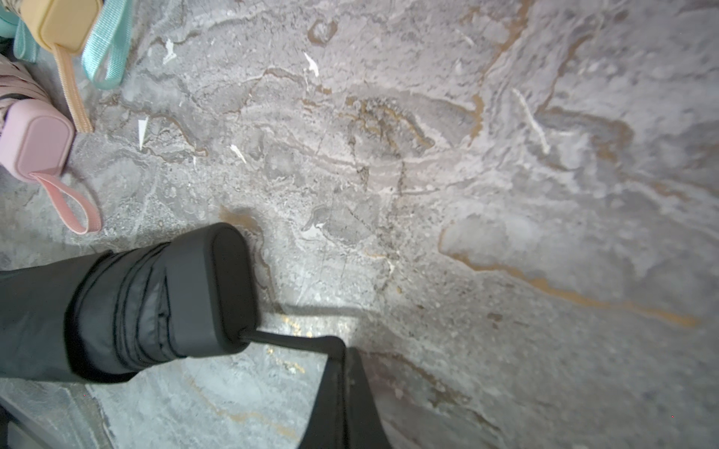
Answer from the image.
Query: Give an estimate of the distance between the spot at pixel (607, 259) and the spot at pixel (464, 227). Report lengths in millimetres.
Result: 41 mm
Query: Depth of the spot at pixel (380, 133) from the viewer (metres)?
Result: 0.104 m
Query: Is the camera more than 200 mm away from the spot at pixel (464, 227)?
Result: No
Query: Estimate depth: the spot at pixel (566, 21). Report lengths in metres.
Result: 0.081 m
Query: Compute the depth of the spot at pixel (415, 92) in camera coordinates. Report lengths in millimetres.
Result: 99 mm
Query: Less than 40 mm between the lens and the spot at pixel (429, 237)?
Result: No
